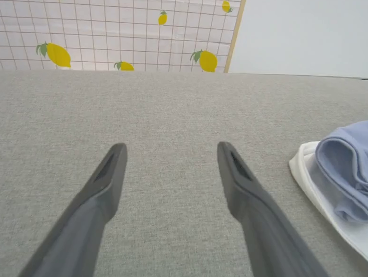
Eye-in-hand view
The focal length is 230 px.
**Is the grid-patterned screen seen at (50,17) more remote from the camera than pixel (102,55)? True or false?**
False.

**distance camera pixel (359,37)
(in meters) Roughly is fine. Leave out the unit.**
1.25

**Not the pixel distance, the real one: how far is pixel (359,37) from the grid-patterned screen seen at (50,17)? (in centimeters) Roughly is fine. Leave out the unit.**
148

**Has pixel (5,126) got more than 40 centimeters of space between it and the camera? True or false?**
False.

